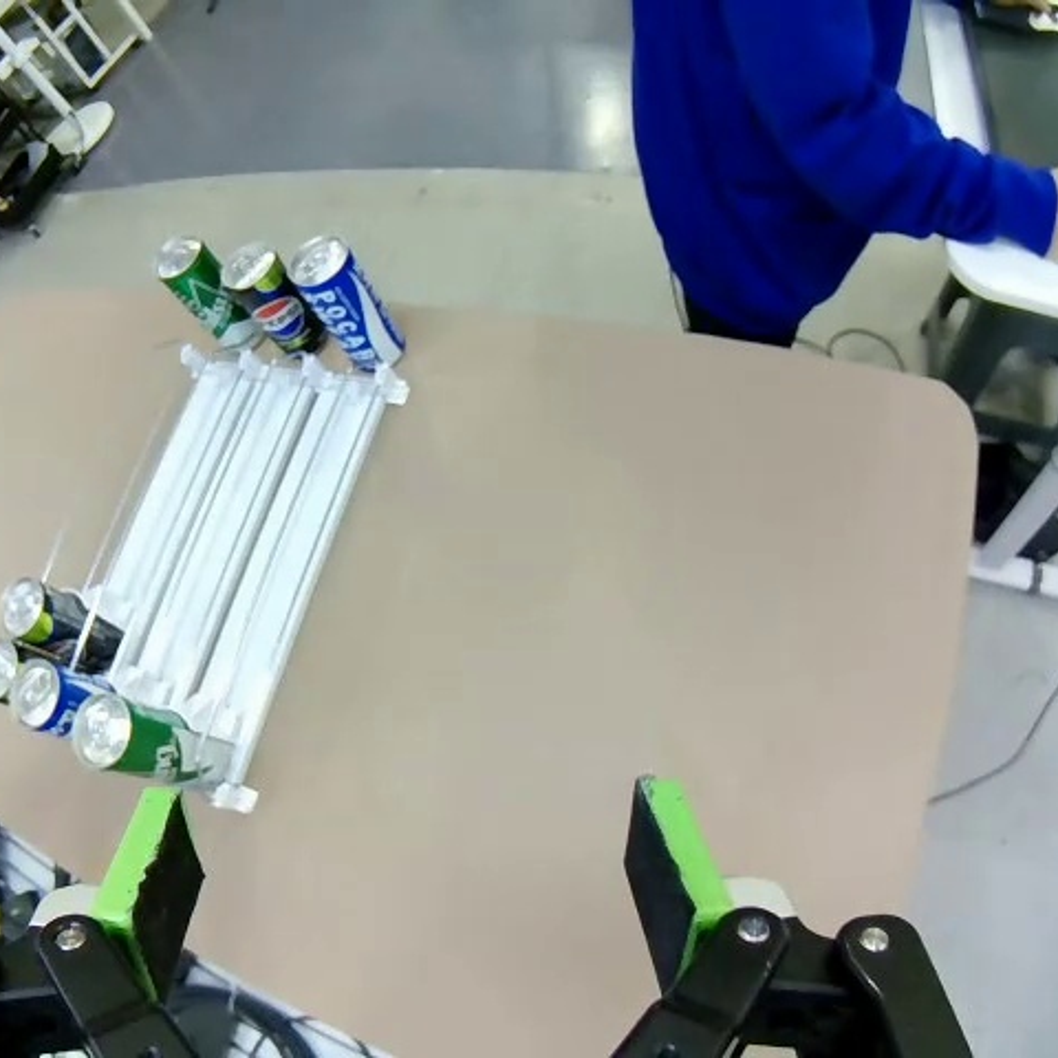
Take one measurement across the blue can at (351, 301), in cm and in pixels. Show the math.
Physical span ≈ 4.6 cm
Edge pixels: (323, 320), (371, 289)
Span in the image = √((371 − 323)² + (320 − 289)²) = 57 px
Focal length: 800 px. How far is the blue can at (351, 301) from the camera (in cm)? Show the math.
Depth = focal length × physical span / span in the image = 800 × 4.6 / 57 = 64.6 cm
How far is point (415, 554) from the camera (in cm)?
62.7
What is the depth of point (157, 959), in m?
0.102
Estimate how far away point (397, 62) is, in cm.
235.7
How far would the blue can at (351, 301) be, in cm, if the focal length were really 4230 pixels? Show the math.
Depth = focal length × physical span / span in the image = 4230 × 4.6 / 57 = 341.4 cm
